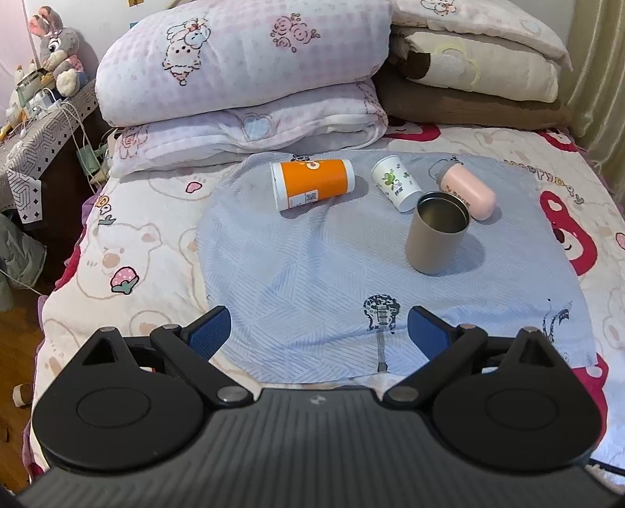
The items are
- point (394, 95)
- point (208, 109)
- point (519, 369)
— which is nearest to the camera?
point (519, 369)

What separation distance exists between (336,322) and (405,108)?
1.742 feet

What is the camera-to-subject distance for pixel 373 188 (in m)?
0.512

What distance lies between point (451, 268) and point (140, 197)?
2.042ft

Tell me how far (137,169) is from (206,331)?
615 millimetres

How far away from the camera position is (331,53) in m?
0.436

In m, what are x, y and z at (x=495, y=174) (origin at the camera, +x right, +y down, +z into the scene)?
(0.384, -0.148, 0.524)

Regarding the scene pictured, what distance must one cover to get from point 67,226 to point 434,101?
4.305 ft

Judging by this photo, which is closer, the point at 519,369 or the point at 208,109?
the point at 519,369

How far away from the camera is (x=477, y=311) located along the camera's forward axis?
35.3cm

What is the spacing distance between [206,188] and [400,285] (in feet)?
1.385

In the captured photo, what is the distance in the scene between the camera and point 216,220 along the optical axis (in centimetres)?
49.3

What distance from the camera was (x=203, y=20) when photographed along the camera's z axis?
1.325 ft

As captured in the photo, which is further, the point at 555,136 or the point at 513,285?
the point at 555,136

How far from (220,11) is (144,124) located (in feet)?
0.943

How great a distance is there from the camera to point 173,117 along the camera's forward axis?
50.8 cm

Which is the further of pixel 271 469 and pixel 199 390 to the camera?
pixel 199 390

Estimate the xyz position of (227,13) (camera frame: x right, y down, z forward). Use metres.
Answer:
(-0.162, -0.428, 0.398)

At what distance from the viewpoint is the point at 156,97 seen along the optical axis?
444 mm

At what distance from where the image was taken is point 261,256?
44.3cm

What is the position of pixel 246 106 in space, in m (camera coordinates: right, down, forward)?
(-0.139, -0.280, 0.538)

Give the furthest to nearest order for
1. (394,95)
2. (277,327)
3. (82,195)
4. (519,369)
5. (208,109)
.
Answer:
(82,195) → (394,95) → (208,109) → (277,327) → (519,369)

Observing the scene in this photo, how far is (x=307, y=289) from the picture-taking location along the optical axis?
0.402 meters
